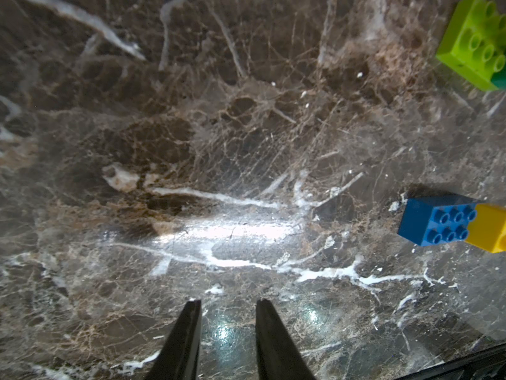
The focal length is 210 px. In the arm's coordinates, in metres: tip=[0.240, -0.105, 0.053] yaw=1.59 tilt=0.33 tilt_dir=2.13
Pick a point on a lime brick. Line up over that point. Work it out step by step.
Lime brick: pixel (461, 44)
Spot straight below the gripper: (207, 251)
Gap right in the image ≈ 0.166 m
Gap up in the image ≈ 0.119 m
Image right, in the arm's axes = (cos(yaw), sin(yaw)) = (cos(1.59), sin(1.59)) = (-0.019, 1.000)
Image up, in the arm's axes = (-sin(yaw), cos(yaw)) = (-1.000, -0.019)
Move = gap right × image right + gap up × image up = 0.166 × (-0.019, 1.000) + 0.119 × (-1.000, -0.019) = (-0.122, 0.164) m
New position = tip + move = (0.240, -0.105) + (-0.122, 0.164) = (0.118, 0.059) m
Length of the move = √((-0.122)² + 0.164²) = 0.204 m
Lined up already (within 0.02 m)? 0.204 ≥ 0.02, so no
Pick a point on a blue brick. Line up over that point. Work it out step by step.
Blue brick: pixel (436, 219)
Spot straight below the gripper: (207, 251)
Gap right in the image ≈ 0.173 m
Gap up in the image ≈ 0.008 m
Image right, in the arm's axes = (cos(yaw), sin(yaw)) = (cos(1.59), sin(1.59)) = (-0.019, 1.000)
Image up, in the arm's axes = (-sin(yaw), cos(yaw)) = (-1.000, -0.019)
Move = gap right × image right + gap up × image up = 0.173 × (-0.019, 1.000) + 0.008 × (-1.000, -0.019) = (-0.011, 0.173) m
New position = tip + move = (0.240, -0.105) + (-0.011, 0.173) = (0.229, 0.068) m
Length of the move = √((-0.011)² + 0.173²) = 0.173 m
Lined up already (within 0.02 m)? 0.173 ≥ 0.02, so no
